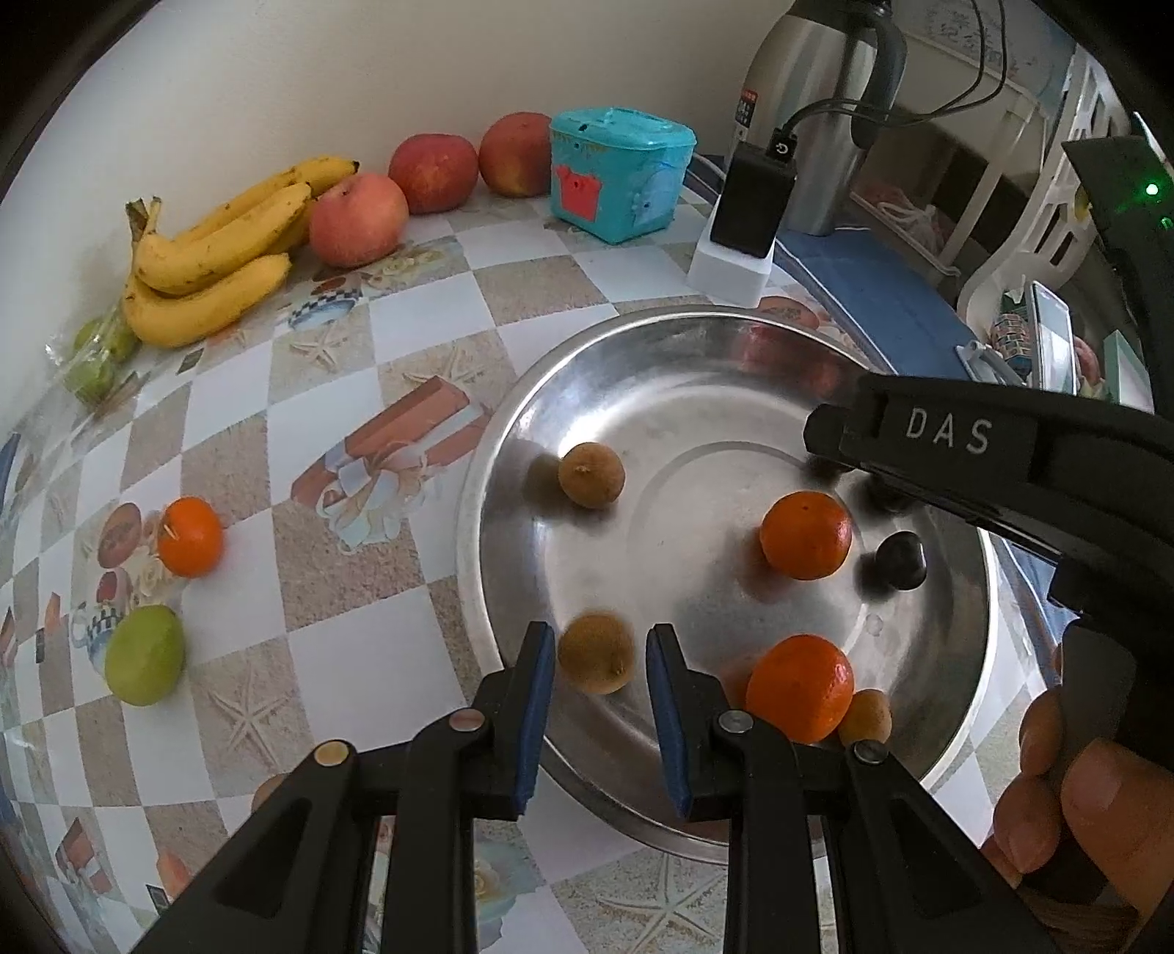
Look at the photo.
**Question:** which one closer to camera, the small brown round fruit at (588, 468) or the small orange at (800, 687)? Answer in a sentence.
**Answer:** Looking at the small brown round fruit at (588, 468) and the small orange at (800, 687), the camera sits closer to the small orange.

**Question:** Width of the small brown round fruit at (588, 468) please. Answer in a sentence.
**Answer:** The span of the small brown round fruit at (588, 468) from edge to edge is 1.0in.

